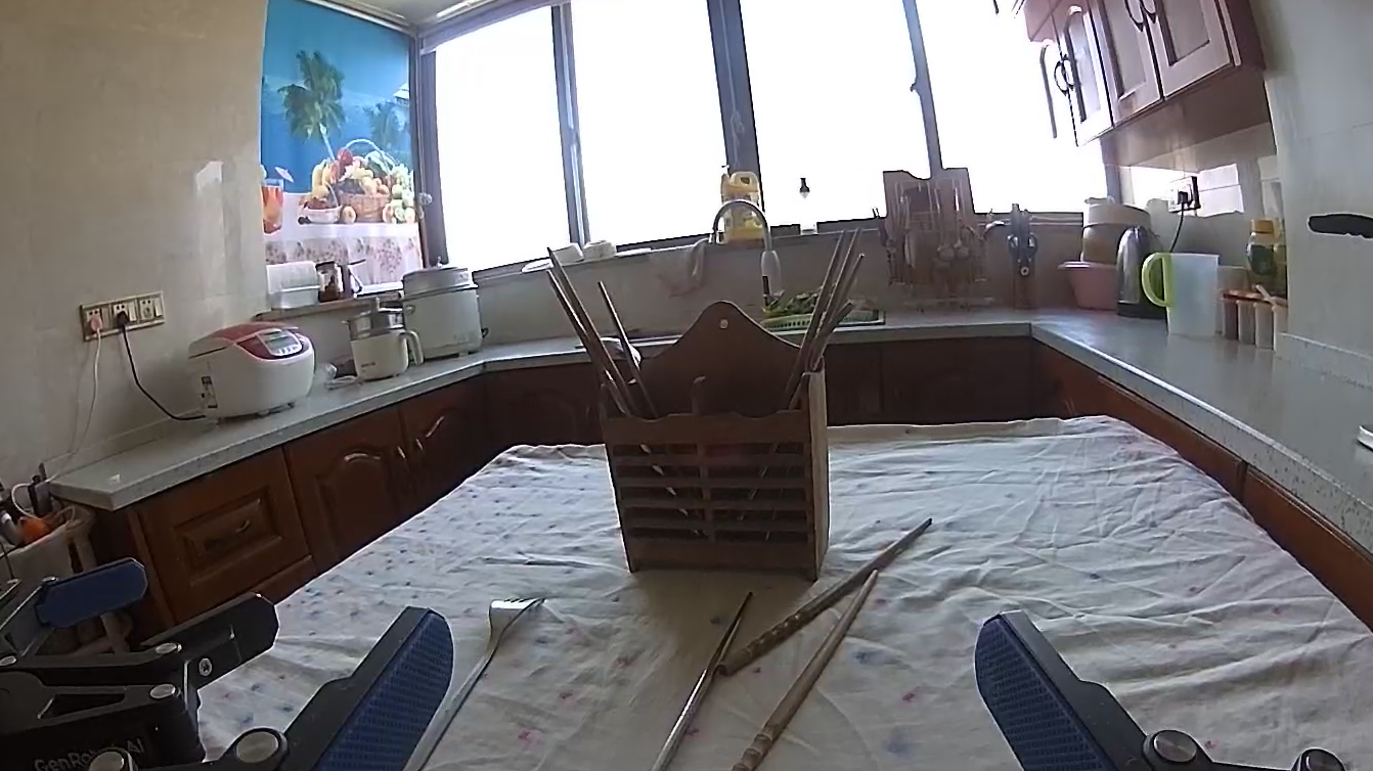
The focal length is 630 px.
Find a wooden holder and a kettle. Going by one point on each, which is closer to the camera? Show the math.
Wooden holder: at (710, 492), depth ≈ 42.2 cm
Kettle: at (1143, 237), depth ≈ 118.5 cm
Depths: 42.2 < 118.5
Closer to the camera: wooden holder
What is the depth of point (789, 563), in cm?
41.9
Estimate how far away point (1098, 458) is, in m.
0.543
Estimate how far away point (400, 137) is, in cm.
216.7
